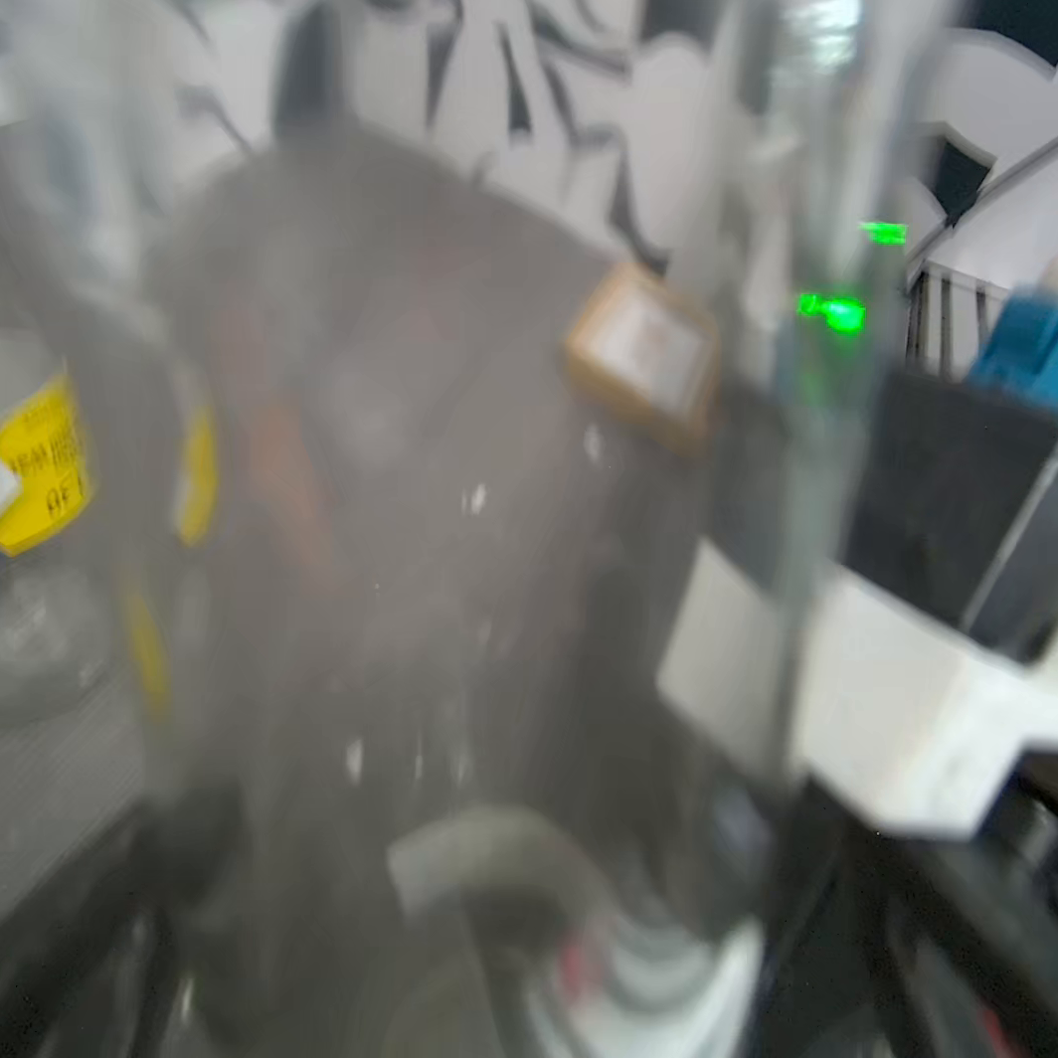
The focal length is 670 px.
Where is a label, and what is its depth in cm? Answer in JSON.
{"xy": [37, 442], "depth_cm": 18.0}
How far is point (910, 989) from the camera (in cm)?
8.2
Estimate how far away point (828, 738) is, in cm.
7.4
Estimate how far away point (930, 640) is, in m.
0.071
